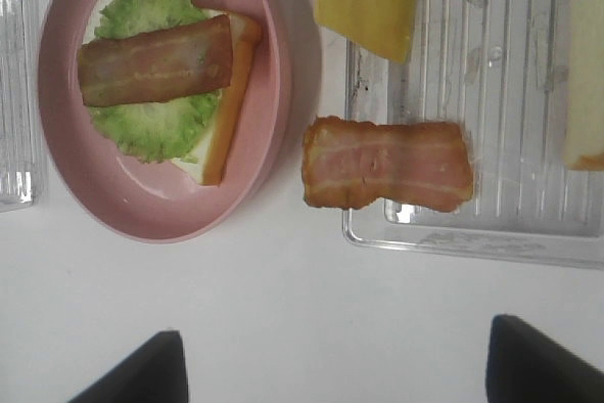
Question: How far the fingers are from the plate at x=148, y=202?
[1] 11.4 inches
[2] 5.3 inches
Answer: 1

Question: fingertips to the pinched strip at x=161, y=65, forward component along the gripper's pointing direction only?
[1] 9.6 inches
[2] 14.9 inches
Answer: 1

Question: Could you tell me how far to the left or right the pinched strip at x=161, y=65 is from the fingers?
[1] 4.0 inches to the right
[2] 4.0 inches to the left
Answer: 2

Question: Do the fingers need to come up or go down in the wrist cam's view to aim at the pinched strip at x=161, y=65?
[1] down
[2] up
Answer: 2

